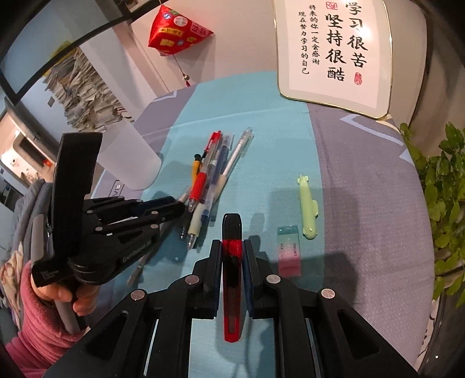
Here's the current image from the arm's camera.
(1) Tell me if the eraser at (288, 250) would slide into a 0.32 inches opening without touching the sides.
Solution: no
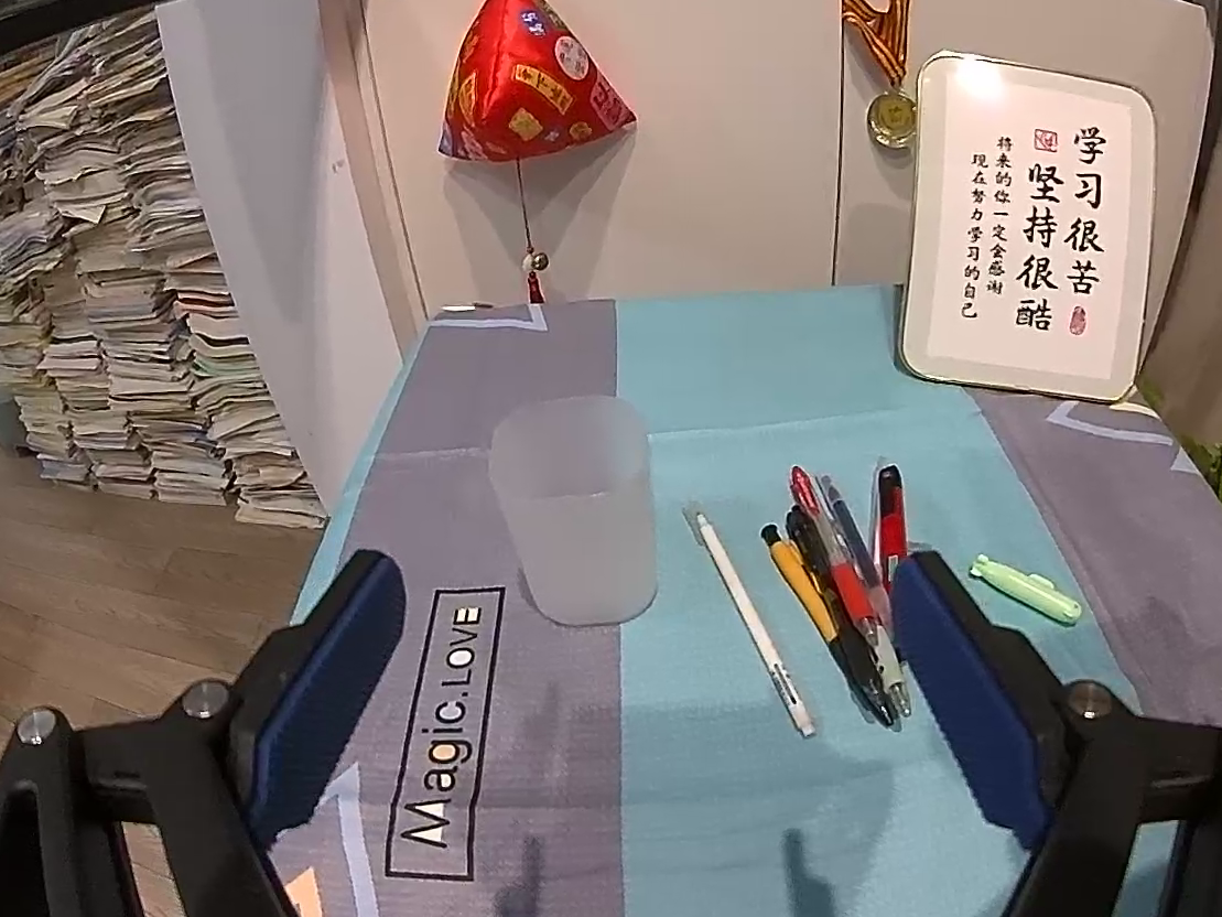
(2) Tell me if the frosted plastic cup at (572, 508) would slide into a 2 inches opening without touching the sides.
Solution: no
